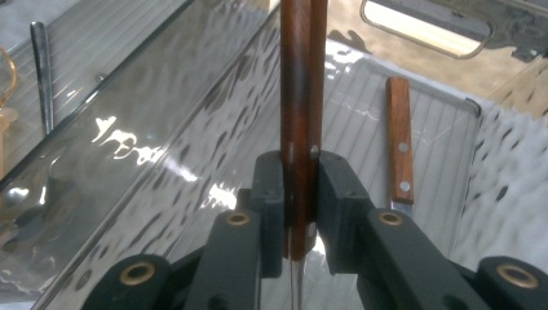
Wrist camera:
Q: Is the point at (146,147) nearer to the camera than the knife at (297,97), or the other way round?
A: knife at (297,97)
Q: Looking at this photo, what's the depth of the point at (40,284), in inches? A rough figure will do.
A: 5
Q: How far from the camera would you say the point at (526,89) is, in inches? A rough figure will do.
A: 7
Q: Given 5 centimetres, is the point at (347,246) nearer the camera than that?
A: no
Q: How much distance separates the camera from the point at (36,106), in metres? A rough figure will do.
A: 0.19
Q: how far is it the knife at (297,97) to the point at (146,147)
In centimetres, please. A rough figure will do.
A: 11
